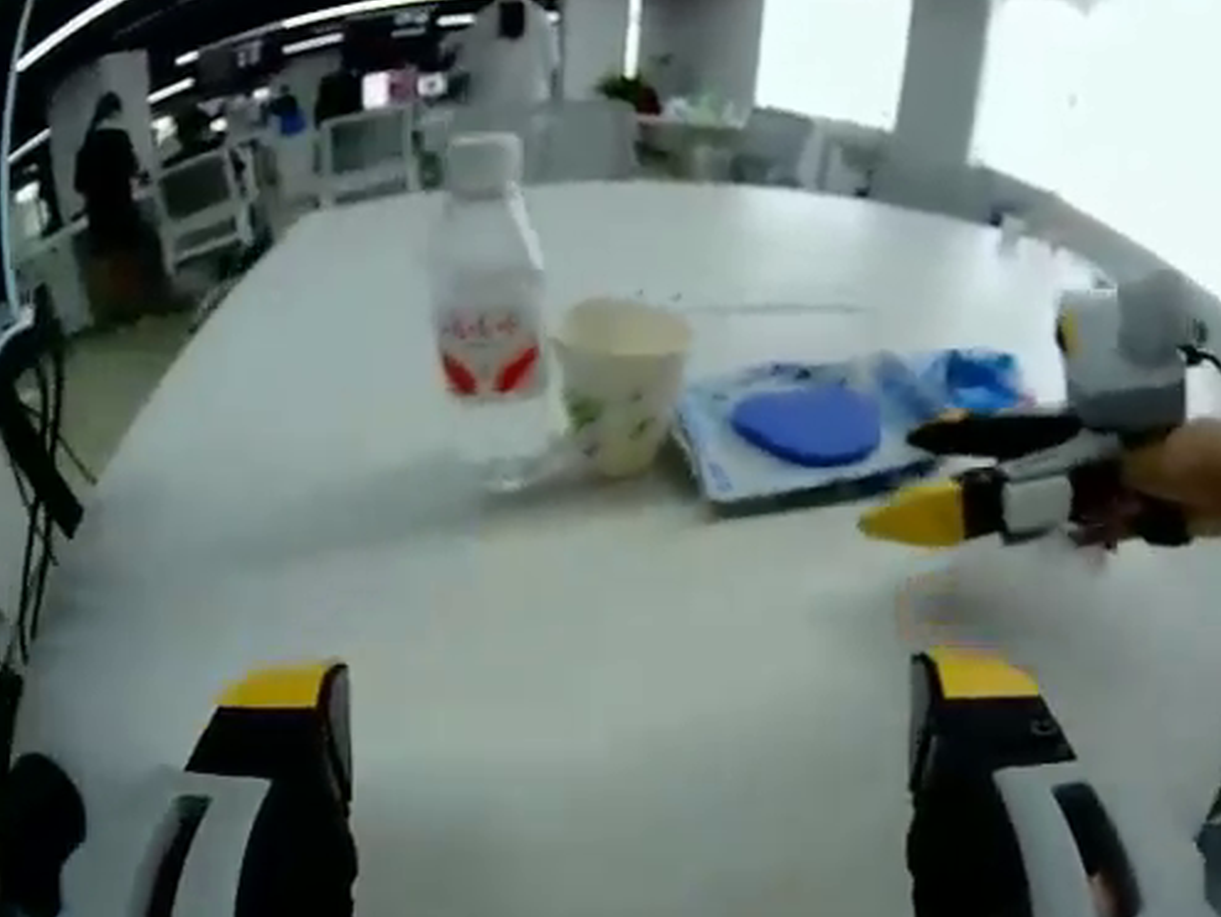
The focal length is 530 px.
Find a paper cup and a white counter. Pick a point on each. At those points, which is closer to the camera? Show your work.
Paper cup: at (621, 384), depth: about 24.7 cm
White counter: at (591, 651), depth: about 20.7 cm
Depths: 20.7 < 24.7
Answer: white counter
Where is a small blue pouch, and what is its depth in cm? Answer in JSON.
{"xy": [977, 379], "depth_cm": 37.7}
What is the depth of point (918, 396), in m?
0.34
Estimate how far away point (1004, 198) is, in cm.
189.2
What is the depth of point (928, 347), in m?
0.45
